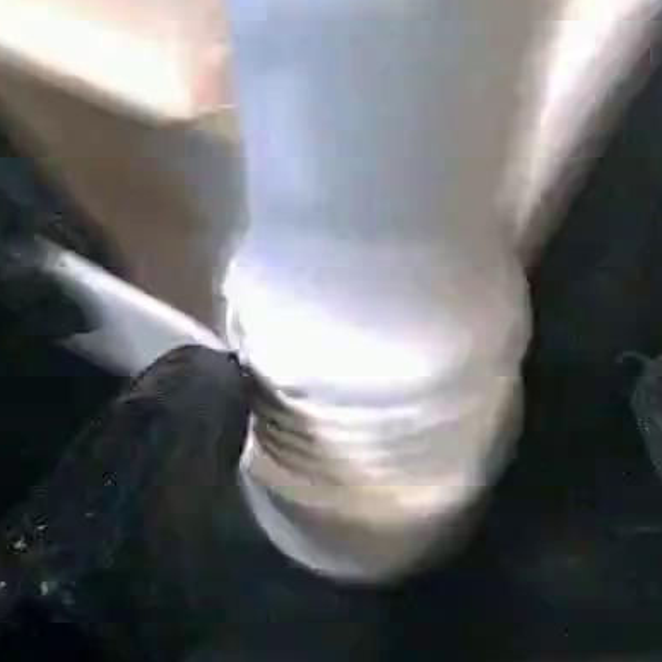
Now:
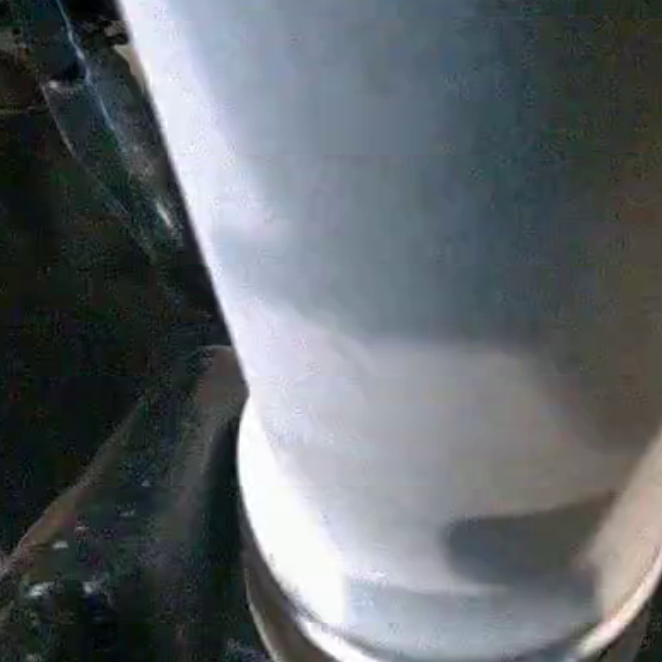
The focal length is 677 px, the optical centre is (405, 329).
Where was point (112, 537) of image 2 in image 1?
on the gripper
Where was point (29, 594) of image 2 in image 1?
on the gripper
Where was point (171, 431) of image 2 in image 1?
on the gripper
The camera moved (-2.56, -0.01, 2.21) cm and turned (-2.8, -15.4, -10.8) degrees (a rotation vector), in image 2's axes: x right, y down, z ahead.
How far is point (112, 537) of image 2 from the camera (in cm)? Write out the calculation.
Same point in image 1: it moves with the camera, so can't triangulate
Depth by eye ~ 6.8 cm
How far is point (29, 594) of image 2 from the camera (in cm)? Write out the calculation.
Same point in image 1: it moves with the camera, so can't triangulate
Depth by eye ~ 6.2 cm
